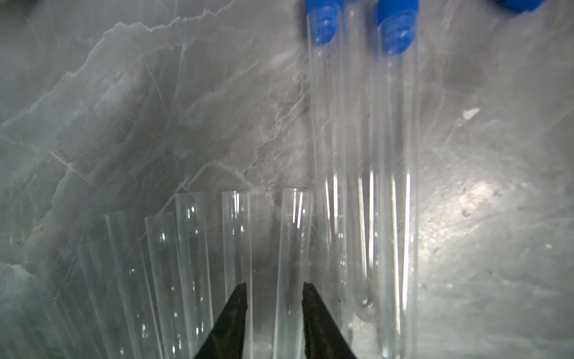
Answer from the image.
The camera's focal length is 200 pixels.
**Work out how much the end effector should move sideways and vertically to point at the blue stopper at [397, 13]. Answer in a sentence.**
The lateral and vertical move bringing the gripper in line with the blue stopper at [397, 13] is 4.7 centimetres to the right and 10.8 centimetres up.

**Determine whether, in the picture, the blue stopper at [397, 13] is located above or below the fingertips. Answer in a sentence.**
In the picture, the blue stopper at [397, 13] is above the fingertips.

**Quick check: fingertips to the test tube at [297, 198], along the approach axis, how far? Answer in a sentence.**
The forward offset of the test tube at [297, 198] from the gripper's fingertips along the approach axis is 2.9 centimetres.

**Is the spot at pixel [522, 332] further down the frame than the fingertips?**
Yes.

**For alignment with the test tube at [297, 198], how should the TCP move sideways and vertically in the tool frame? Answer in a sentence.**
The in-plane displacement between the gripper axis and the test tube at [297, 198] amounts to 0.9 centimetres to the right and 3.1 centimetres up.

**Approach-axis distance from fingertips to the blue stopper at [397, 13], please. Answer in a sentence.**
The approach depth from the fingertips to the blue stopper at [397, 13] is about 3.9 centimetres.

